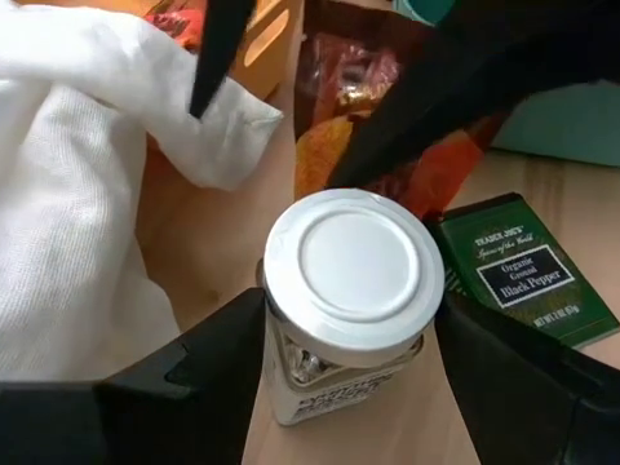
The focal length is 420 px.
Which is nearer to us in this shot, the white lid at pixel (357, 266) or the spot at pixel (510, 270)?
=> the white lid at pixel (357, 266)
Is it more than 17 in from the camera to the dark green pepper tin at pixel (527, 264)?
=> nope
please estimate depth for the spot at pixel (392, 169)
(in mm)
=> about 117 mm
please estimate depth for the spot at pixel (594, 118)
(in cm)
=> about 24.1 cm
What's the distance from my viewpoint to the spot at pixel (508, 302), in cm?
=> about 18.9 cm
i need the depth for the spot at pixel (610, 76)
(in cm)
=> about 9.1 cm
